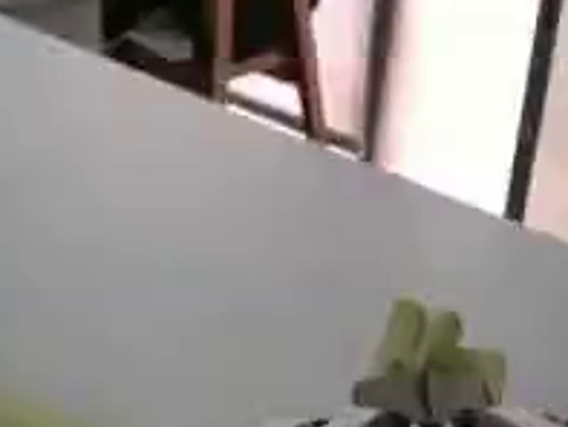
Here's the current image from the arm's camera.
**Find the depth of pixel (298, 362). A rough figure will do.**
About 387 millimetres.

**Looking at this photo, what's the depth of pixel (24, 223)? A rough figure will do.**
About 478 millimetres.

**Quick one: depth of pixel (425, 18)? A rough figure will do.**
About 1845 millimetres.

**Can you see whether pixel (295, 168) or pixel (407, 284) is farther from the camera?**
Pixel (295, 168).

**How far does pixel (93, 99) lie from the point of view of this shot? A rough figure will do.**
About 626 millimetres.

**Looking at this photo, what's the depth of pixel (488, 292)? A rough figure will do.**
About 438 millimetres.

